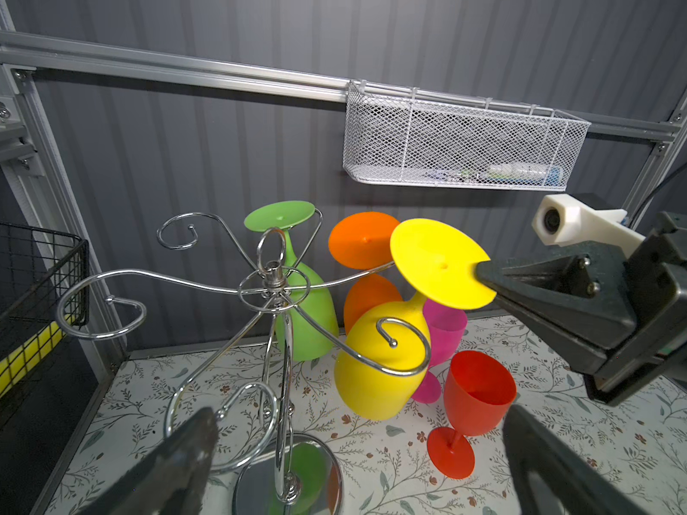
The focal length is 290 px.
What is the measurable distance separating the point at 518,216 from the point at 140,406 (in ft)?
2.720

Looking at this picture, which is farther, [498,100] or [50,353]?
[498,100]

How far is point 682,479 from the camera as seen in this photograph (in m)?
0.431

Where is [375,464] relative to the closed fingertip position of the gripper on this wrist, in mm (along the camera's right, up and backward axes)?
(44, -241, -340)

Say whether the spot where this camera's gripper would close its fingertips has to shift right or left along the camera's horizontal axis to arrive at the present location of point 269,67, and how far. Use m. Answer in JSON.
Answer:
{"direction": "left", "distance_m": 0.112}

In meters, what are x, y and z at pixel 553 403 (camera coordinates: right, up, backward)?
(0.406, -0.264, -0.534)

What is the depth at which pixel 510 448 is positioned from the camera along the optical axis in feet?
0.289

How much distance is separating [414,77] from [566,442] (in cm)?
63.5

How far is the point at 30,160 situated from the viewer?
0.404 meters

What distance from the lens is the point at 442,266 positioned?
0.191 meters

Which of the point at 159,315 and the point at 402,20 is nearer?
the point at 402,20

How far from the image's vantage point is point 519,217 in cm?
66.4

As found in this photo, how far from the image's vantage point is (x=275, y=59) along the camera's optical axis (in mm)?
432

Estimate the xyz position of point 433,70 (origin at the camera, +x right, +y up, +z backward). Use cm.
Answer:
(15.1, 29.4, -47.7)

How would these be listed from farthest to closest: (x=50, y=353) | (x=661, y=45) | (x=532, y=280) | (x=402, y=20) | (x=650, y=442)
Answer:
1. (x=661, y=45)
2. (x=650, y=442)
3. (x=402, y=20)
4. (x=50, y=353)
5. (x=532, y=280)

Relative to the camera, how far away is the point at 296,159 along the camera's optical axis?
1.653 feet

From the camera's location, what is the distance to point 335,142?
504 millimetres

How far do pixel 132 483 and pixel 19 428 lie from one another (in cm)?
52.7

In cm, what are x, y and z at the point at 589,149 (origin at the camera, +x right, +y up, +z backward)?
(55.0, 22.5, -61.4)

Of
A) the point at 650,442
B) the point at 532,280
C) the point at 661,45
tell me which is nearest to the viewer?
the point at 532,280

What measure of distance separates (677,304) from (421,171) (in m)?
0.329

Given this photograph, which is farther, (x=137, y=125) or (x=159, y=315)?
(x=159, y=315)

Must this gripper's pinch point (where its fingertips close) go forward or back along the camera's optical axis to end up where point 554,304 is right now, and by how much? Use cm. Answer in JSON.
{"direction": "forward", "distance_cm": 6.3}

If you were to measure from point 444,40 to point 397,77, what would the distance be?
0.090 metres

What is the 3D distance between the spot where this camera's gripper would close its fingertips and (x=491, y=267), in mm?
137

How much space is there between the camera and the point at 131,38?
1.291 ft

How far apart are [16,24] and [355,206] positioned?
1.605 feet
